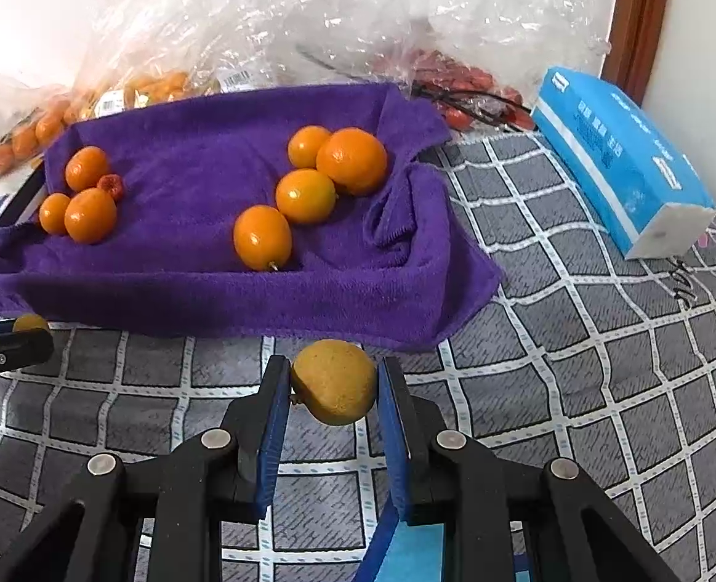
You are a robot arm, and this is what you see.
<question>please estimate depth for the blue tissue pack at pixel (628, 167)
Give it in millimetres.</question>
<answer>Approximately 182 mm.</answer>
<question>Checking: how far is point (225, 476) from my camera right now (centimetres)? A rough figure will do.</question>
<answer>Approximately 7 cm.</answer>
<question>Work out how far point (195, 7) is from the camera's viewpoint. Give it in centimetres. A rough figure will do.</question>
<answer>Approximately 28 cm.</answer>
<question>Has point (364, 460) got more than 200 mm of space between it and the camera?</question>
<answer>No.</answer>
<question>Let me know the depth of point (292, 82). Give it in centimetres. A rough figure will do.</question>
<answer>Approximately 30 cm.</answer>
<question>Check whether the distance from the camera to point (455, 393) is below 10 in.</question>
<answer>Yes.</answer>
